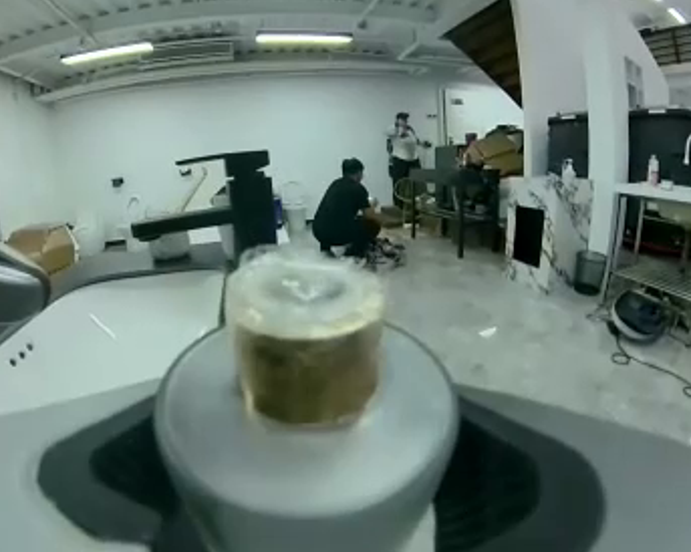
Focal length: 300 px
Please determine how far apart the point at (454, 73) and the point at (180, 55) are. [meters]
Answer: Approx. 4.31 metres.
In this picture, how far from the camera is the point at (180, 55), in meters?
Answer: Approx. 2.92 metres.
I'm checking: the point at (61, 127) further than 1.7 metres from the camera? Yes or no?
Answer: Yes.
